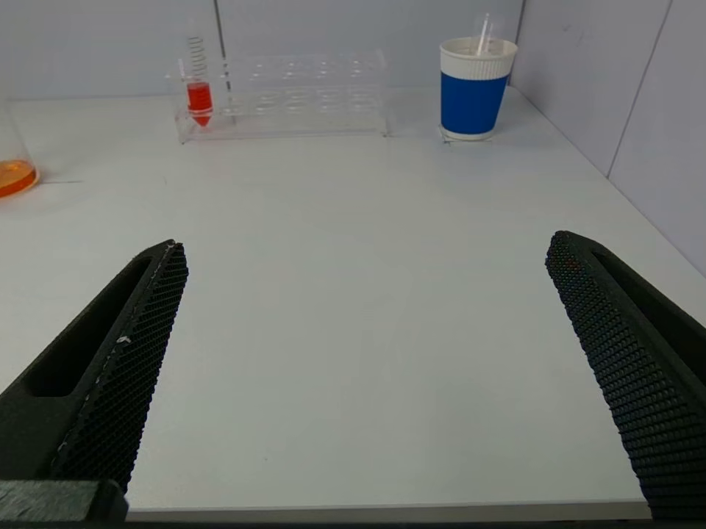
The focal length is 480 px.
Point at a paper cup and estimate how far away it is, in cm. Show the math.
Position in the image: (475, 74)
Edges: (441, 88), (504, 88)
Size in pixels = 504 - 441 = 63 px
True size: about 6.2 cm
Distance = focal length * true size / size in pixels = 480 * 6.2 / 63 = 47.2 cm
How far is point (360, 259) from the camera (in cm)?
35.9
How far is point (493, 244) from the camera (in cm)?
36.9
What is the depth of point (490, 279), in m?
0.335
